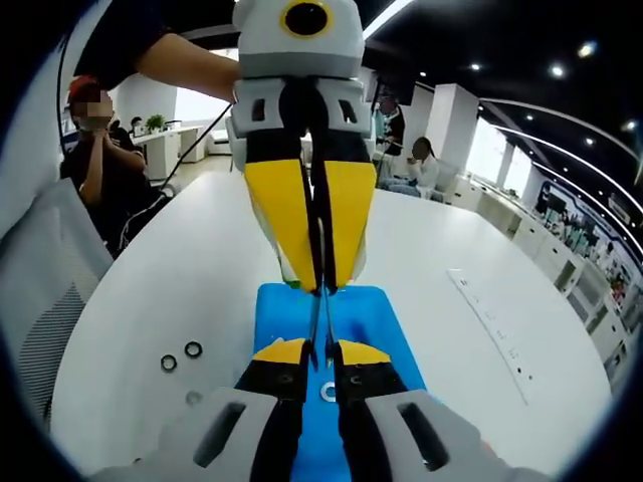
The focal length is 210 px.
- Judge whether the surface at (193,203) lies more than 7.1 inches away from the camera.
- Yes.
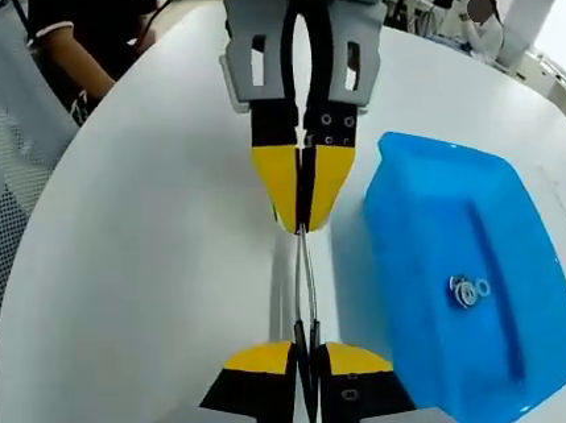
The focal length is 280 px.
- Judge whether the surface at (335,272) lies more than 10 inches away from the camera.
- No.
